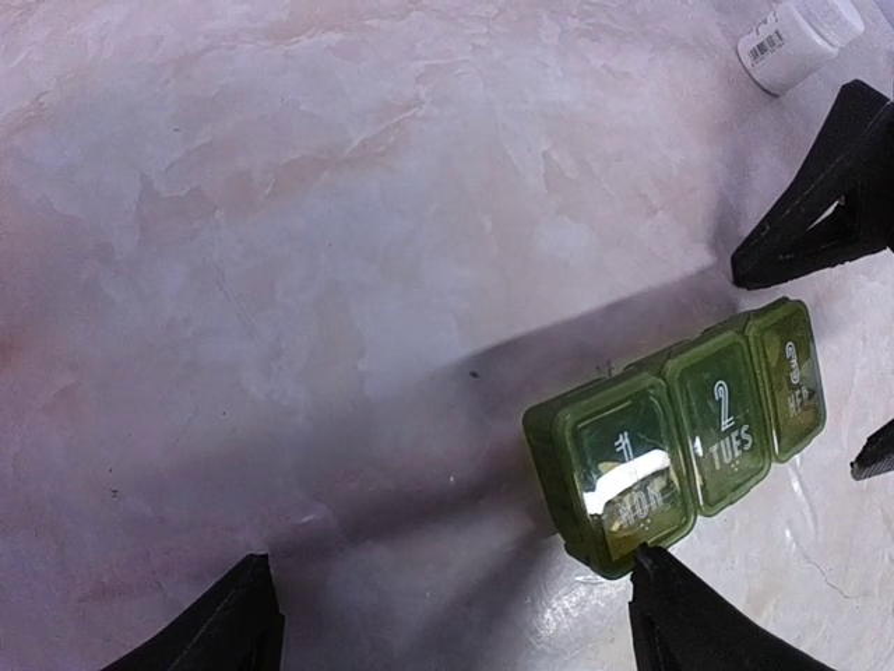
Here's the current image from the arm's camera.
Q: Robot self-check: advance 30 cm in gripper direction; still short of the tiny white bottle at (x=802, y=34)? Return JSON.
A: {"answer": false}
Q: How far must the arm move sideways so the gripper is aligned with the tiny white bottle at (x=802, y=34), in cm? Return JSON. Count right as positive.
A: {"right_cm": 14.4}
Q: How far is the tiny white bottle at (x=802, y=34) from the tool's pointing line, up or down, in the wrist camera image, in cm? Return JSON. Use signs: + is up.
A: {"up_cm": 13.7}
